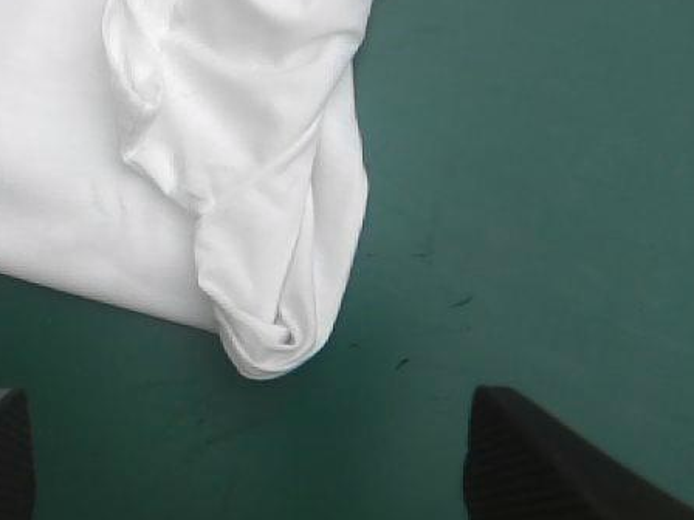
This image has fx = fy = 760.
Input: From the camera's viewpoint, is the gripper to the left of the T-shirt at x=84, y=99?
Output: no
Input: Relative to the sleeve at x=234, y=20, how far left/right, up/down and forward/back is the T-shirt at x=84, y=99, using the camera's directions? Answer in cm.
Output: left by 5.8 centimeters, down by 2.4 centimeters, forward by 2.0 centimeters
